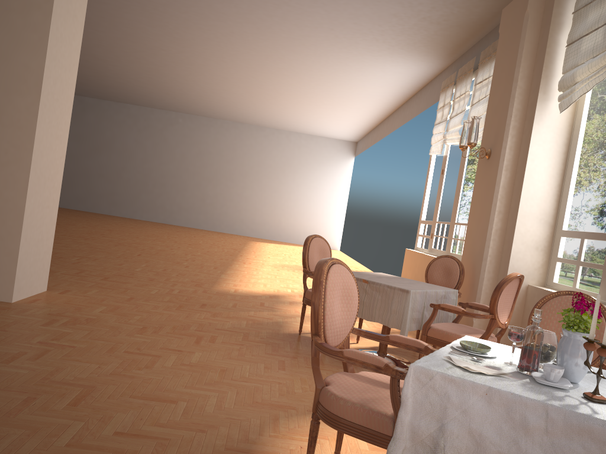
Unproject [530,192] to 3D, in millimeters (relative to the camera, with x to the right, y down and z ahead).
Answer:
(1987, -358, 4583)

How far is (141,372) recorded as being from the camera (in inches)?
125

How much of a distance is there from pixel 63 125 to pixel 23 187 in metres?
0.78

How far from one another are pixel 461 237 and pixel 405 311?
337cm

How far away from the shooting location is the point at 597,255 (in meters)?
3.97

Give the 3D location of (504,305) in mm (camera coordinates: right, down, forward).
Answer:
(1440, 515, 3751)

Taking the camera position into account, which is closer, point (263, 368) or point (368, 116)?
point (263, 368)

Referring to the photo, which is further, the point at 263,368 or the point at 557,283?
the point at 557,283

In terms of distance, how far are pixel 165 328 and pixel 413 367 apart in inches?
118

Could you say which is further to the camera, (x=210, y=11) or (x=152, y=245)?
(x=152, y=245)

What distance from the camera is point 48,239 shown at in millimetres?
4856

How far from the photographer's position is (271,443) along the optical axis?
2492 mm

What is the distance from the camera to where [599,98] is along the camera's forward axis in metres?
4.25

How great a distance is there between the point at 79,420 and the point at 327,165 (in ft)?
56.0

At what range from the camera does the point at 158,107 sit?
60.3 feet

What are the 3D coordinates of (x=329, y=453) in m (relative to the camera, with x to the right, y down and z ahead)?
(0.13, 1.04, 2.49)

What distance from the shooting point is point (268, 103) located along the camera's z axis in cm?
1453

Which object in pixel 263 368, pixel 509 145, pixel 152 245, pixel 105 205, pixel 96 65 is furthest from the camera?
pixel 105 205

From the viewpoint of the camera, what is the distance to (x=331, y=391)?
206 centimetres

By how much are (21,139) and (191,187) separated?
48.1 ft

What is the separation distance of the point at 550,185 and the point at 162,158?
1602 cm

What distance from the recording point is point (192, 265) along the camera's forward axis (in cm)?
850

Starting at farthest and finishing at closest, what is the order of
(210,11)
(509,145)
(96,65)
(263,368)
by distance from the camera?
(96,65) → (210,11) → (509,145) → (263,368)
